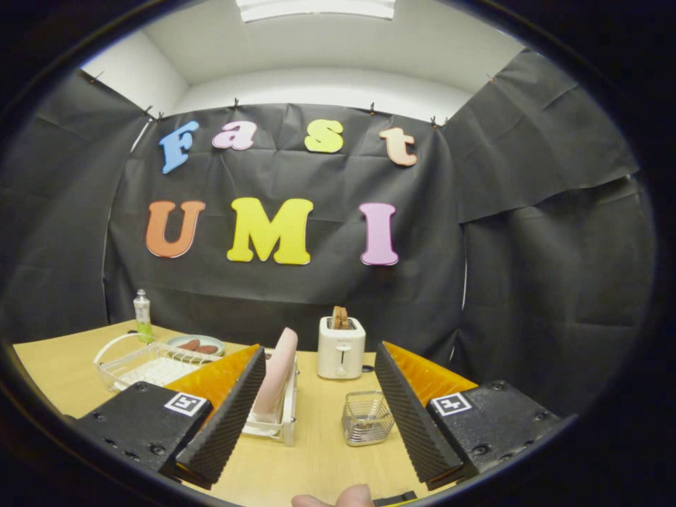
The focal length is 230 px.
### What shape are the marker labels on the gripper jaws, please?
The marker labels are square.

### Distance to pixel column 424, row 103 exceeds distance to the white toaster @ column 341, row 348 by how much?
58.1 cm

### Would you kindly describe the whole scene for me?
A light wooden table holds a toaster with bread in it, a small wire basket, a white basket, a bottle and a plate of reddish-brown food. Behind it hangs a black curtain decorated with large, colourful letters. Two black and orange gripper jaws reach in from the sides, and some fingertips show at the bottom edge.

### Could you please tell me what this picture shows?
It shows a fisheye view past two gripper jaws towards a wooden table with kitchen items, in front of a dark curtain with colourful letters.

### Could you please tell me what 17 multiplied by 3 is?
It is 51.

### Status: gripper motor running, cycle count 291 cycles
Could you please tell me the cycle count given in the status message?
291 cycles

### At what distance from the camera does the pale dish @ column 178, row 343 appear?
57.7 cm

